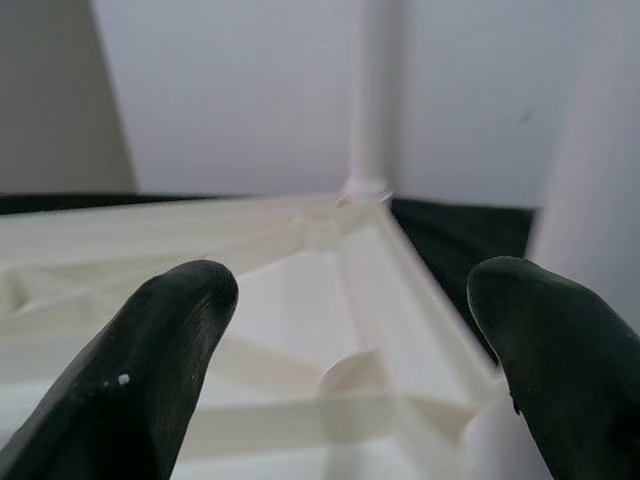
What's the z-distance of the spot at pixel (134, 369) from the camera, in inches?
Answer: 2.3 in, roughly.
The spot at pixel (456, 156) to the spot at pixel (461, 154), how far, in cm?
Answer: It comes to 0.5 cm.
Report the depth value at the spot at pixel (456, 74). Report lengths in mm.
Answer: About 406 mm from the camera.
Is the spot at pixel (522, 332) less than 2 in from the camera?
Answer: no
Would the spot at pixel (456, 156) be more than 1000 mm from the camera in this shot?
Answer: no
